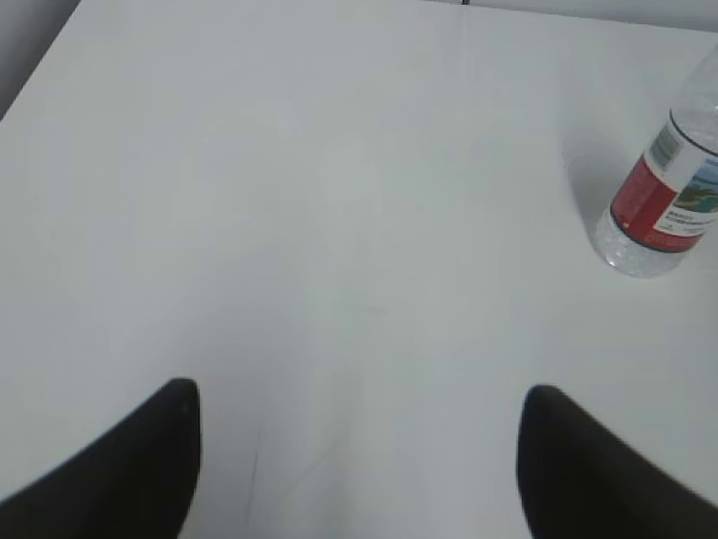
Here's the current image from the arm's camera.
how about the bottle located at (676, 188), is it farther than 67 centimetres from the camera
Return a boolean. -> false
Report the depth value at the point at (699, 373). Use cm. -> 39.1 centimetres
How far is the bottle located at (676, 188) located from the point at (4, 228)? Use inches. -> 17.8 inches
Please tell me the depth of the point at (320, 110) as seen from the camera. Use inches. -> 20.9 inches
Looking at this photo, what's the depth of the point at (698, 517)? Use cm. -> 7.3 centimetres
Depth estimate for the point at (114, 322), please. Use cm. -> 38.6 centimetres
